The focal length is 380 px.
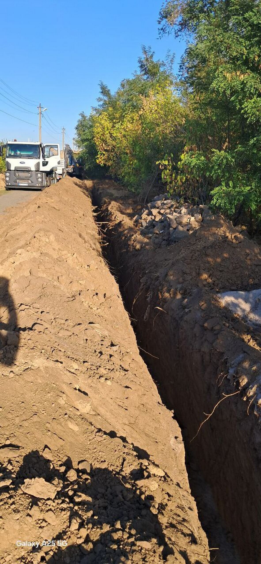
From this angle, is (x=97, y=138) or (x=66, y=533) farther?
(x=97, y=138)

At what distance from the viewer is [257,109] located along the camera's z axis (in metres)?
7.67

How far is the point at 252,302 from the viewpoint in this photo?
251 inches

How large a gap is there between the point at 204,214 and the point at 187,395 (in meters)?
5.03

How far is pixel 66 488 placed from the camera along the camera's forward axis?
293 cm

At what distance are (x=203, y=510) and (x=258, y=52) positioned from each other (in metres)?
8.44

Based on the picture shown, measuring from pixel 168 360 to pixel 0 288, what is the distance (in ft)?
10.5

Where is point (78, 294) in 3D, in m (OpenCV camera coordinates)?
(-0.85, 0.20, 6.19)

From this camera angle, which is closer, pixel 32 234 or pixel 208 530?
pixel 208 530

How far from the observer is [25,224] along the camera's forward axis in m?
8.66

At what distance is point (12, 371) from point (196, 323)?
3340mm

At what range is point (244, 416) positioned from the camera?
470 cm

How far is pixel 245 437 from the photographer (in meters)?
4.61

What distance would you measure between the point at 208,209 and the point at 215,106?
7.95 feet

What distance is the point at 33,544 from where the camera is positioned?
2.49 meters

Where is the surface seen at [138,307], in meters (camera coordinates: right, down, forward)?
(0.18, 0.57, 8.77)

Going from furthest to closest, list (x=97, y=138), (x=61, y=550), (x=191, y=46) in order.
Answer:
(x=97, y=138) → (x=191, y=46) → (x=61, y=550)

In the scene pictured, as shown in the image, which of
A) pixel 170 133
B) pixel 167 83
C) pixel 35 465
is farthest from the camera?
pixel 167 83

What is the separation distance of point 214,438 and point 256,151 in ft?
18.7

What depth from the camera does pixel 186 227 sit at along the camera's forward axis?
9.59m

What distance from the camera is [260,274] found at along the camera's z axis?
7.51 m

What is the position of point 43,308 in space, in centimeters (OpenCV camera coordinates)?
(-121, 37, 532)

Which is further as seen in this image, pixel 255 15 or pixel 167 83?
pixel 167 83
